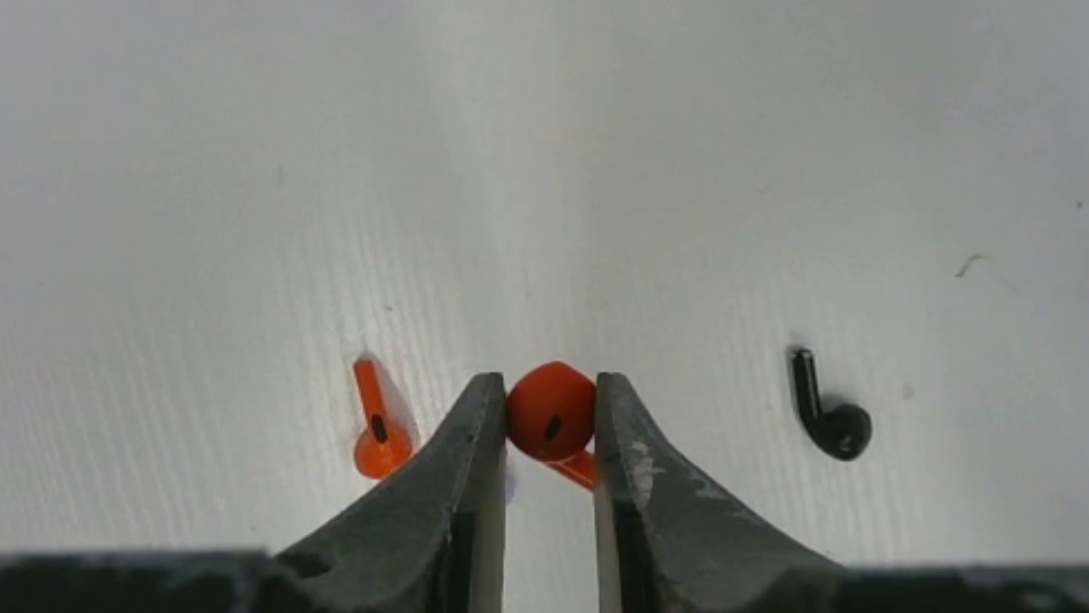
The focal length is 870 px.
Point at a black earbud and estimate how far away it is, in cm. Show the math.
Pixel: (840, 429)
Edges: (791, 374), (862, 451)
Span in the image = √((862 − 791)² + (451 − 374)²) = 105 px
True span ≈ 2.8 cm
Distance from the camera = focal length × true span / span in the image = 870 × 2.8 / 105 = 23.2 cm
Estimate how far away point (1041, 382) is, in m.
0.242
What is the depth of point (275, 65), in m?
0.232
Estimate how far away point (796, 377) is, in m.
0.240
